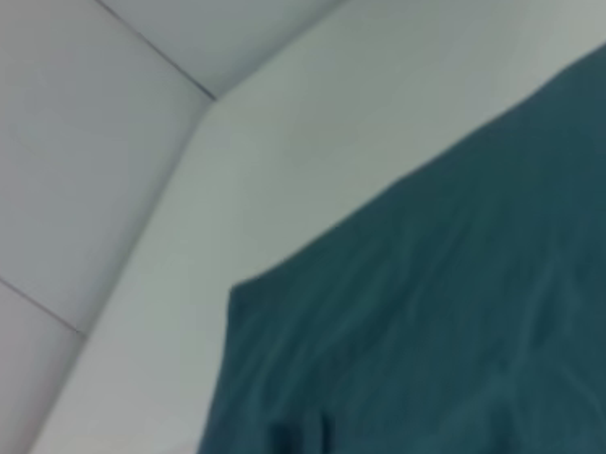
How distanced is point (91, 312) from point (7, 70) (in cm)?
29.9

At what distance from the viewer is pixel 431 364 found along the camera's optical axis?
1.776ft

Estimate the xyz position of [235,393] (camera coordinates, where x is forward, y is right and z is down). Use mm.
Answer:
(692, -47, 117)

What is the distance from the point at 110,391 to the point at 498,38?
47.7cm

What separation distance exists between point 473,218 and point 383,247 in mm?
86

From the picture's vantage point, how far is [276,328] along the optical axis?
715mm

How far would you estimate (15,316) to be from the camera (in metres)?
1.075

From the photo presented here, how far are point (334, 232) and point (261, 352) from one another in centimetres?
11.1

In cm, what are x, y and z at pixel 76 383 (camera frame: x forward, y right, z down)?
(102.5, -23.5, 16.3)

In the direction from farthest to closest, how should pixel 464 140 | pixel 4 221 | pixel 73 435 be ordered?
1. pixel 4 221
2. pixel 73 435
3. pixel 464 140

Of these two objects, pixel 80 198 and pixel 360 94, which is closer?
pixel 360 94

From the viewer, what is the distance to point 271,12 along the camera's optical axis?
119.2 centimetres

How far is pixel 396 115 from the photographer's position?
0.814 m

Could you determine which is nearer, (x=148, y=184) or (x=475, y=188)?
(x=475, y=188)

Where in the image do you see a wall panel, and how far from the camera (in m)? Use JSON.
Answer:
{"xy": [8, 7], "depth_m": 1.167}

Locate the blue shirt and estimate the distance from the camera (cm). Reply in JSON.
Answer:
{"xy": [545, 346], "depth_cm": 47.8}

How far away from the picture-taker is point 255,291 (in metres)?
0.799

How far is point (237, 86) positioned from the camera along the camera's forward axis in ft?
4.305

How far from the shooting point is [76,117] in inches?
47.09
